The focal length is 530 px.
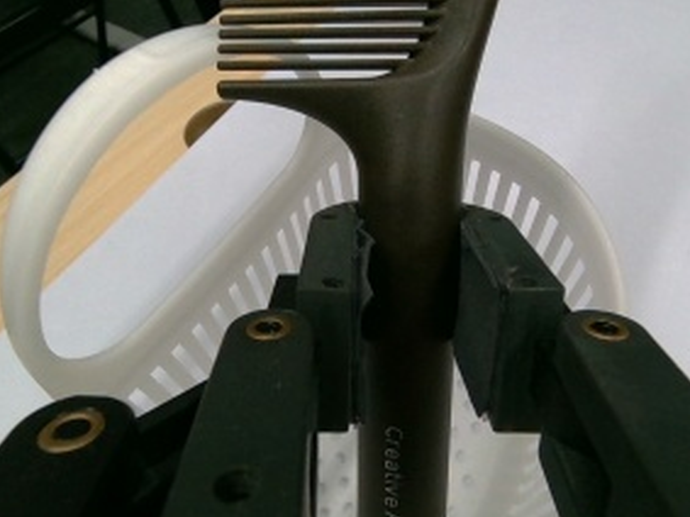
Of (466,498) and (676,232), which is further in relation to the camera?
(676,232)

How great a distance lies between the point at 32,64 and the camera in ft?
4.700

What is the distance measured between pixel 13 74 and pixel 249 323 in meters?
1.667

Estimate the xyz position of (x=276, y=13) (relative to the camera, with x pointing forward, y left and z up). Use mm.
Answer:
(94, 12, 44)

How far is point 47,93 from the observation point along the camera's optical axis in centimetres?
135.9

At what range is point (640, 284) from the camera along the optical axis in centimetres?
21.6

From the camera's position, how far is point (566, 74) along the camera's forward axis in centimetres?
29.0

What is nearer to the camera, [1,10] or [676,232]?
[676,232]

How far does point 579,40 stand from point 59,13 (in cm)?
86.5

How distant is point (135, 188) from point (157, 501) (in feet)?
0.858

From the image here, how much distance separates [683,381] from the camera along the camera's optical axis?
0.201ft

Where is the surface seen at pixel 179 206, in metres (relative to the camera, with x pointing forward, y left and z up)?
(0.262, 0.081, 0.026)

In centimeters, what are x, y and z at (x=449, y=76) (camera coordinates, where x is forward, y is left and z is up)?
(9.0, -1.8, 3.1)

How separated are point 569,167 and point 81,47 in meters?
1.552

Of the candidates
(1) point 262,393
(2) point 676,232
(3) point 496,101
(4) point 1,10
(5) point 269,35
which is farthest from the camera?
(4) point 1,10

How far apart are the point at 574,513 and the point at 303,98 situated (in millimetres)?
75

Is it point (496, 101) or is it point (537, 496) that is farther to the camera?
point (496, 101)

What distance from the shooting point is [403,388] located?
10.1 centimetres

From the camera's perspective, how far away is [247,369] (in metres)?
0.066

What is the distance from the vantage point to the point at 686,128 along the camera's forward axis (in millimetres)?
260

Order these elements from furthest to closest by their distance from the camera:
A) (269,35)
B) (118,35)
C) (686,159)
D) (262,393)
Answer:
(118,35) → (686,159) → (269,35) → (262,393)

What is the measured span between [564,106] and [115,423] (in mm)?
277

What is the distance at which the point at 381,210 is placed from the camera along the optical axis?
9.6 cm
